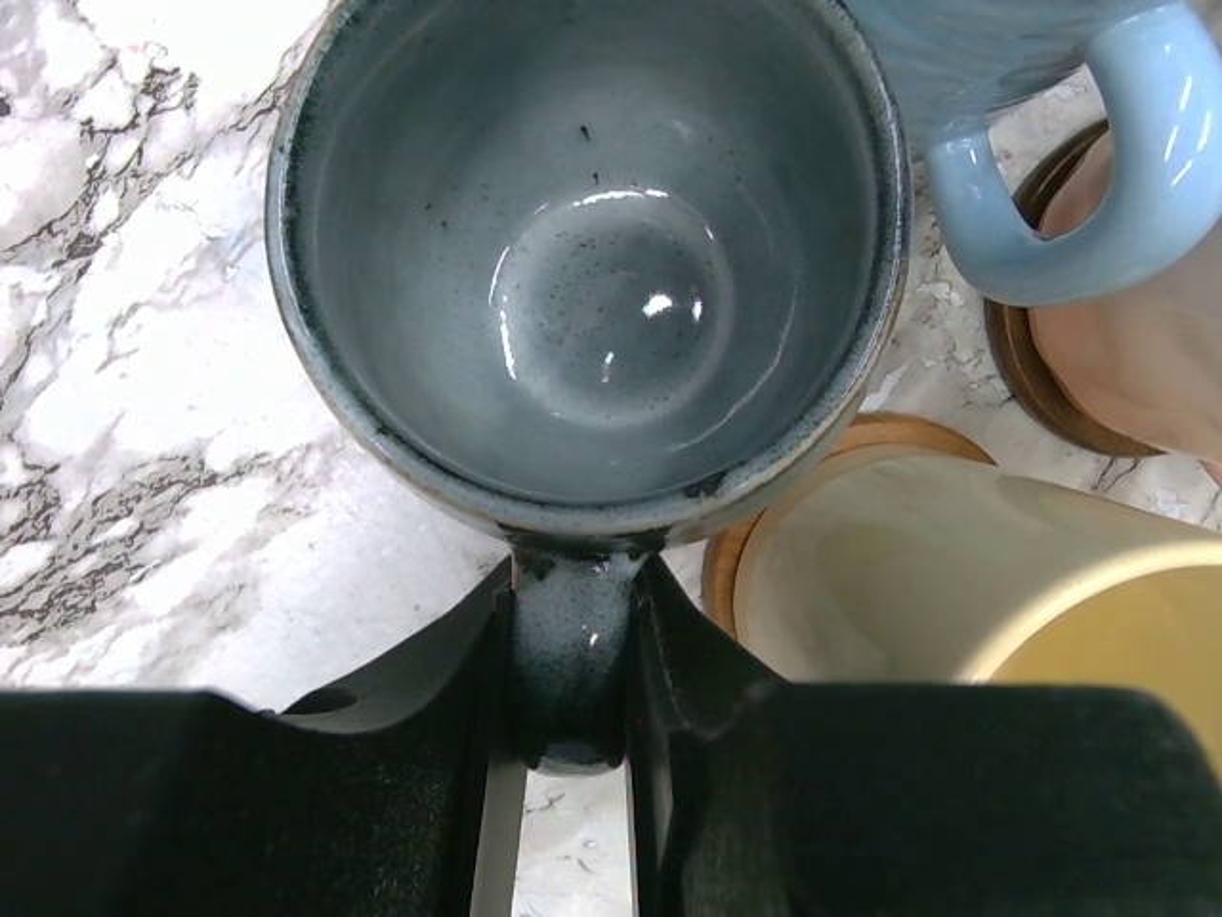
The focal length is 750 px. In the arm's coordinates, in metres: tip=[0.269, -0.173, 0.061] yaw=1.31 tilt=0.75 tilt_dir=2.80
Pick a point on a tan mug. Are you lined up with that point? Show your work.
Tan mug: pixel (913, 564)
Where the gripper would land if lowered straight down: (581, 561)
Gap right in the image: about 0.055 m
Gap up in the image: about 0.004 m
Image right, in the arm's axes = (cos(yaw), sin(yaw)) = (cos(1.31), sin(1.31)) = (0.258, 0.966)
Image up, in the arm's axes = (-sin(yaw), cos(yaw)) = (-0.966, 0.258)
Move = gap right * image right + gap up * image up = 0.055 * (0.258, 0.966) + 0.004 * (-0.966, 0.258) = (0.010, 0.054) m
New position = tip + move = (0.269, -0.173) + (0.010, 0.054) = (0.279, -0.119) m
Distance to move = sqrt(0.010^2 + 0.054^2) = 0.055 m
Lined up (within 0.02 m)? 0.055 >= 0.02, so no
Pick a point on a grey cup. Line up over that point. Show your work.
Grey cup: pixel (587, 239)
Where the gripper would land if lowered straight down: (581, 561)
Gap right in the image: about 0.001 m
Gap up in the image: about 0.062 m
Image right, in the arm's axes = (cos(yaw), sin(yaw)) = (cos(1.31), sin(1.31)) = (0.258, 0.966)
Image up, in the arm's axes = (-sin(yaw), cos(yaw)) = (-0.966, 0.258)
Move = gap right * image right + gap up * image up = 0.001 * (0.258, 0.966) + 0.062 * (-0.966, 0.258) = (-0.060, 0.017) m
New position = tip + move = (0.269, -0.173) + (-0.060, 0.017) = (0.209, -0.156) m
Distance to move = sqrt((-0.060)^2 + 0.017^2) = 0.062 m
Lined up before the move (within 0.02 m)? 0.062 >= 0.02, so no
